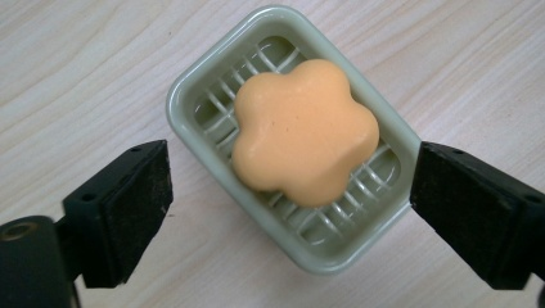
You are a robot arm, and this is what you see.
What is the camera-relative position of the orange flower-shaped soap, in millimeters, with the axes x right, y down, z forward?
(13, -10, 120)
